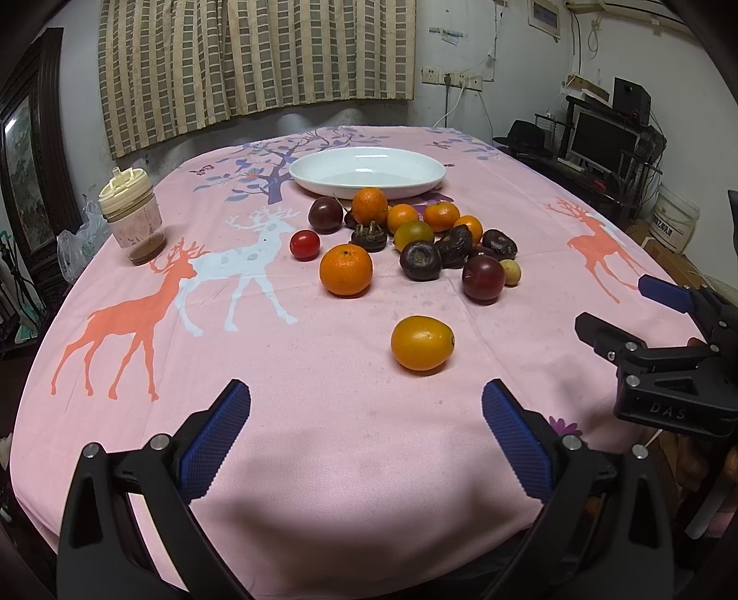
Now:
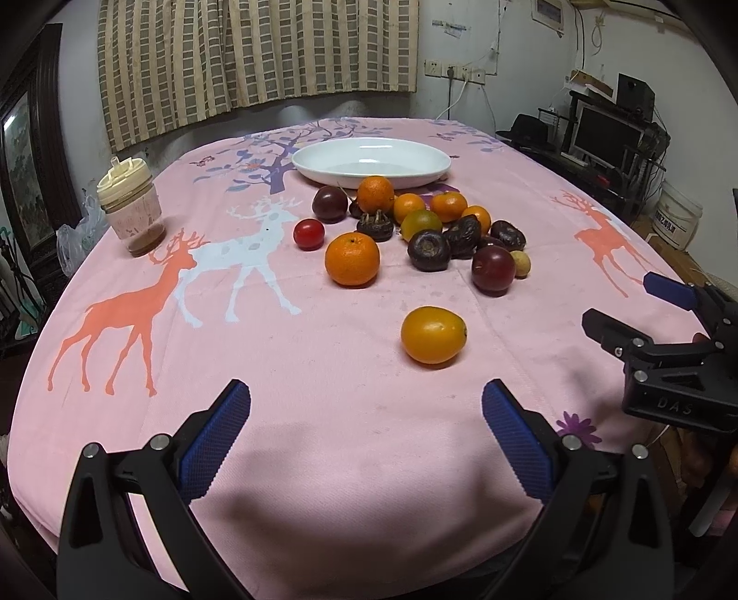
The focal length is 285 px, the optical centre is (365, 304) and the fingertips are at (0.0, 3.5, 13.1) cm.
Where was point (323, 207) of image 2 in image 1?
[319, 218]
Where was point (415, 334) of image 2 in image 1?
[404, 343]
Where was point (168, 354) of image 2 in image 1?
[170, 361]
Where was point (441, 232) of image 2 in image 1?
[432, 243]
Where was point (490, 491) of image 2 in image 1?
[482, 494]
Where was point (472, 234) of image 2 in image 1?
[462, 244]
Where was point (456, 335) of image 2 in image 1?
[444, 343]
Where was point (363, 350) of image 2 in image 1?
[356, 357]
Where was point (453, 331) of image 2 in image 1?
[441, 340]
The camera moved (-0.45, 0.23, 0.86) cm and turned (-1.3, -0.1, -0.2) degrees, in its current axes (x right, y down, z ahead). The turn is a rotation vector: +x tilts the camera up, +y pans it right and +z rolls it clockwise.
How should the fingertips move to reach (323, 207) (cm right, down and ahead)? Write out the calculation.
Same point in image 1: (319, 218)
Lens distortion: small
Corrected for the turn = (319, 218) rotated by (1.3, 0.1, 0.2) degrees = (319, 211)
Disparity in x = 319 - 323 = -4 px, too small to triangulate
Estimated depth ≈ 29.7 cm
Right of the camera ≈ -4.6 cm
Down from the camera ≈ -10.6 cm
From the fingertips = (right, down, depth) - fingertips = (-4.6, -10.6, 29.7) - (0.0, 3.5, 13.1) = (-4.6, -14.1, 16.6) cm
Between the fingers? no
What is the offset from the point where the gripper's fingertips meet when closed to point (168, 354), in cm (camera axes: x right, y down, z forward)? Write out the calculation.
Same point in image 1: (170, 361)
Lens distortion: too large to triangulate
Estimated depth ≈ 18.2 cm
Right of the camera ≈ -15.5 cm
Down from the camera ≈ 4.0 cm
From the fingertips = (right, down, depth) - fingertips = (-15.5, 4.0, 18.2) - (0.0, 3.5, 13.1) = (-15.5, 0.5, 5.1) cm
Between the fingers? no
